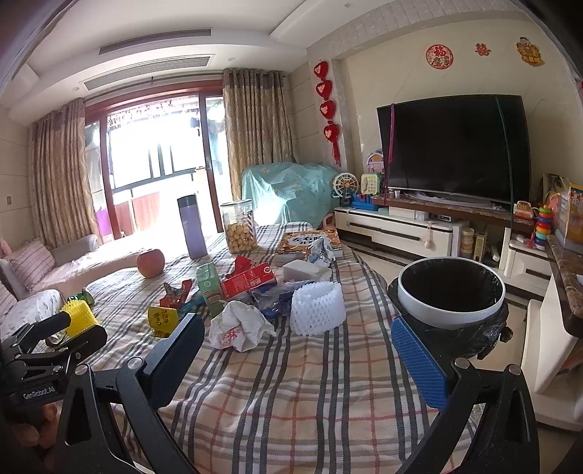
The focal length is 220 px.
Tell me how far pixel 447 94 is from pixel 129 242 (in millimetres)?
2927

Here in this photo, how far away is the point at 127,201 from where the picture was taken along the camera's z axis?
9.816ft

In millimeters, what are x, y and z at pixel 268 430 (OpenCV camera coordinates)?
(-26, 170, 160)

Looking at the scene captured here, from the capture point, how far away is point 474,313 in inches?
8.70

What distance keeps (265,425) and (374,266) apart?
60.12 inches

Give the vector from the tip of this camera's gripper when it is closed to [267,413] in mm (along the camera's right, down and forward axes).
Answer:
(-29, 125, 49)

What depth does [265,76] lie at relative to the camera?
2343mm

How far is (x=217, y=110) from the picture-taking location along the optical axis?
100.94 inches

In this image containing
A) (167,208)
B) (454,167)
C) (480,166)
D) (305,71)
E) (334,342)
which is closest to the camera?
(334,342)

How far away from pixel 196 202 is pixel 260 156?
7.537 feet

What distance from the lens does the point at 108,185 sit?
1865 mm

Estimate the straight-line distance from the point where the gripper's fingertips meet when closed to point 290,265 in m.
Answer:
0.29

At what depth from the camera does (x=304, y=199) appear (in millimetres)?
2018

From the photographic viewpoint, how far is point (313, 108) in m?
2.41

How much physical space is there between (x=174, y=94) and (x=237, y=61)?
906mm

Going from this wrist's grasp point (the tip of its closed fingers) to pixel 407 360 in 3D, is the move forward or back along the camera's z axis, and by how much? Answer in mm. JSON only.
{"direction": "back", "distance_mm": 46}

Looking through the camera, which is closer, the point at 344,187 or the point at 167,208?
the point at 344,187

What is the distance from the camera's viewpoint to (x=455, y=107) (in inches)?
37.99

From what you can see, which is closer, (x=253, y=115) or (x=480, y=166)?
(x=480, y=166)

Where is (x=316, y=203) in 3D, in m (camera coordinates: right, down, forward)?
(0.186, -0.435, 2.057)

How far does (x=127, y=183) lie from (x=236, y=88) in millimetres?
2426

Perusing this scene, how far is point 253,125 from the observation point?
248.5 cm

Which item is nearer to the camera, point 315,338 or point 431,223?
point 315,338

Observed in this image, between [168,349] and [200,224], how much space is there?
643 millimetres

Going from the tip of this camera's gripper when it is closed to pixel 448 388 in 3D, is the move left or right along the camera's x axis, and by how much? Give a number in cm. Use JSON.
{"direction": "right", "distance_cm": 4.9}

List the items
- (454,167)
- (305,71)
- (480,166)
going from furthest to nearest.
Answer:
(305,71) > (454,167) > (480,166)

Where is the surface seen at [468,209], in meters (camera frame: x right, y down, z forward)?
(1.075, -0.253, 1.082)
